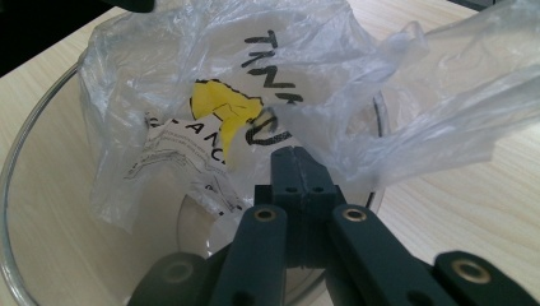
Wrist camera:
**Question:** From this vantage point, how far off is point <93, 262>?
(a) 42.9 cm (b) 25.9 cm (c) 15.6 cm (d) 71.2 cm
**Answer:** (b)

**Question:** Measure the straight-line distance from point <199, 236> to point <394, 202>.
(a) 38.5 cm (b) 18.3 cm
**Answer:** (b)

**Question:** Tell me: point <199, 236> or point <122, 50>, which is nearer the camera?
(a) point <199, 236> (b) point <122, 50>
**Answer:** (b)

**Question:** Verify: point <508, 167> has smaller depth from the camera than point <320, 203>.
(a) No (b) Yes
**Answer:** (a)

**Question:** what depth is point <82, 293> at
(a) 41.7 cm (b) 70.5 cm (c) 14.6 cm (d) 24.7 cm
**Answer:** (d)

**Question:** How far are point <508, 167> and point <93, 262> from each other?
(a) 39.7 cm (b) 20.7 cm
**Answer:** (a)

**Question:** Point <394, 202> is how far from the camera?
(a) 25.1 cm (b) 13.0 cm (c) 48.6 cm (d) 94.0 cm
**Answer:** (a)

